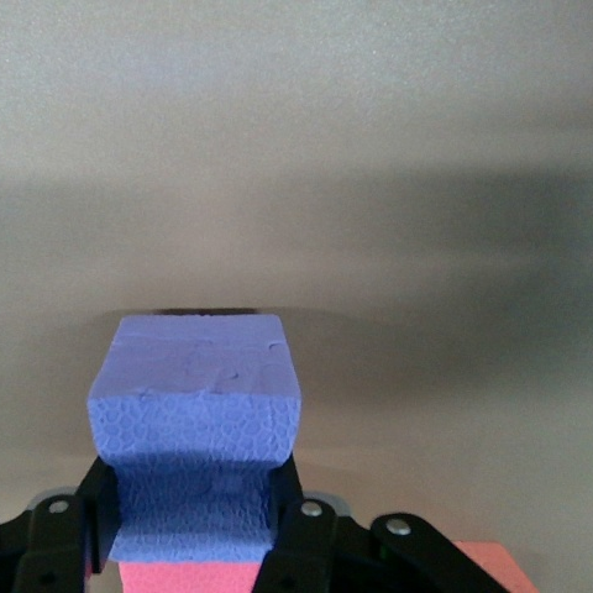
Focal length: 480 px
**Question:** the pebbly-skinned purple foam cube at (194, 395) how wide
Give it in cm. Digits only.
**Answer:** 5.5

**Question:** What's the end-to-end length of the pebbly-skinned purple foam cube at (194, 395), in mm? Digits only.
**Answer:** 79

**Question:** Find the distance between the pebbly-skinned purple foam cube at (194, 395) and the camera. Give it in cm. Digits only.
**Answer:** 12.8

